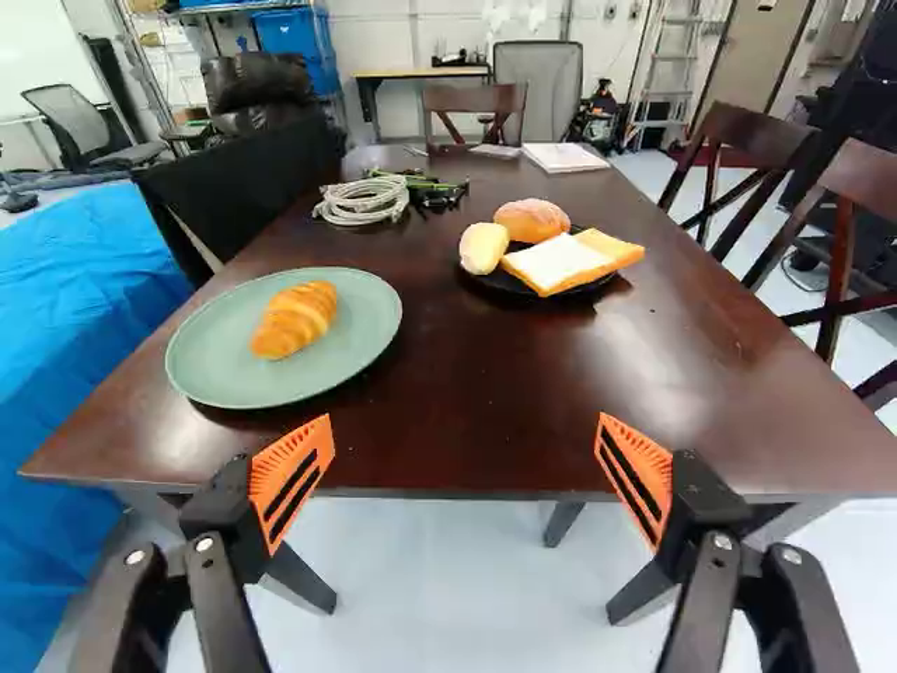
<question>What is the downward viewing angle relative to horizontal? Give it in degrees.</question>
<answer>40</answer>
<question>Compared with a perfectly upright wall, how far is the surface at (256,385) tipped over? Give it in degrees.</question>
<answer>85</answer>
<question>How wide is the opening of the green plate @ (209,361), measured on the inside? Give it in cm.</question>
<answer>23.7</answer>
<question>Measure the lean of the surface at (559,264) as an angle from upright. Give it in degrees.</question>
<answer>80</answer>
